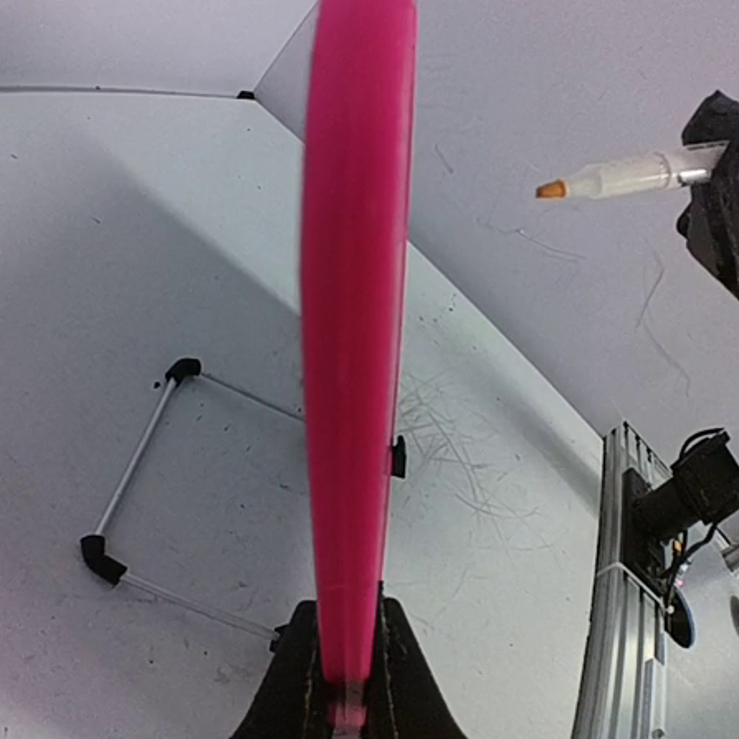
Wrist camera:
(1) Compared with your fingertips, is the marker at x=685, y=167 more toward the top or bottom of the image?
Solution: top
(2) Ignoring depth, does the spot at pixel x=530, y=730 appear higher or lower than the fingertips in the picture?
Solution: lower
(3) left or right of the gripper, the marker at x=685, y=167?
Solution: right
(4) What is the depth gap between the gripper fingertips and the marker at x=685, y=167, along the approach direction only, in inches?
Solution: 2.3
